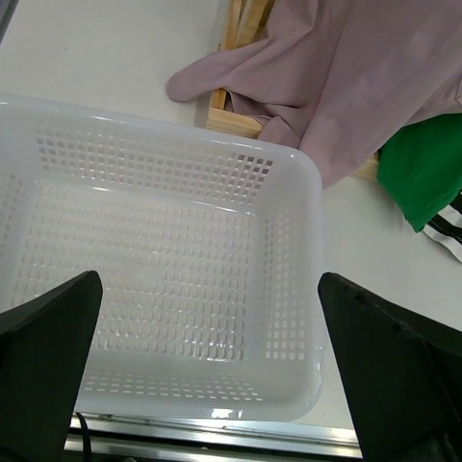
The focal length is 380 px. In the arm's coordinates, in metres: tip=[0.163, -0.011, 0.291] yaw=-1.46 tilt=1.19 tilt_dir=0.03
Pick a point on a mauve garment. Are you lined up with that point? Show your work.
Mauve garment: pixel (342, 72)
Where the gripper would land if it went straight down: (163, 330)
Error right in the picture ~ 0.160 m
Error up in the picture ~ 0.258 m
Picture right, in the arm's axes = (cos(yaw), sin(yaw)) = (cos(-1.46), sin(-1.46)) = (0.111, -0.994)
Picture up, in the arm's axes = (-sin(yaw), cos(yaw)) = (0.994, 0.111)
Move = error right * picture right + error up * picture up = 0.160 * (0.111, -0.994) + 0.258 * (0.994, 0.111) = (0.274, -0.130) m
Goal = tip + move = (0.163, -0.011) + (0.274, -0.130) = (0.437, -0.141) m
Distance to move = sqrt(0.274**2 + (-0.130)**2) = 0.303 m
Lined up (within 0.02 m)? 0.303 >= 0.02, so no
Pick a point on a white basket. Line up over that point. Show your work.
White basket: pixel (195, 223)
Where the gripper would land if it went straight down: (163, 330)
Error right in the picture ~ 0.032 m
Error up in the picture ~ 0.127 m
Picture right, in the arm's axes = (cos(yaw), sin(yaw)) = (cos(-1.46), sin(-1.46)) = (0.111, -0.994)
Picture up, in the arm's axes = (-sin(yaw), cos(yaw)) = (0.994, 0.111)
Move = error right * picture right + error up * picture up = 0.032 * (0.111, -0.994) + 0.127 * (0.994, 0.111) = (0.130, -0.018) m
Goal = tip + move = (0.163, -0.011) + (0.130, -0.018) = (0.293, -0.029) m
Distance to move = sqrt(0.130**2 + (-0.018)**2) = 0.131 m
Lined up before the move (within 0.02 m)? 0.131 >= 0.02, so no
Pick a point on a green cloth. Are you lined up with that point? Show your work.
Green cloth: pixel (438, 156)
Where the gripper would land if it went straight down: (163, 330)
Error right in the picture ~ 0.286 m
Error up in the picture ~ 0.189 m
Picture right, in the arm's axes = (cos(yaw), sin(yaw)) = (cos(-1.46), sin(-1.46)) = (0.111, -0.994)
Picture up, in the arm's axes = (-sin(yaw), cos(yaw)) = (0.994, 0.111)
Move = error right * picture right + error up * picture up = 0.286 * (0.111, -0.994) + 0.189 * (0.994, 0.111) = (0.220, -0.263) m
Goal = tip + move = (0.163, -0.011) + (0.220, -0.263) = (0.383, -0.274) m
Distance to move = sqrt(0.220**2 + (-0.263)**2) = 0.343 m
Lined up (within 0.02 m)? 0.343 >= 0.02, so no
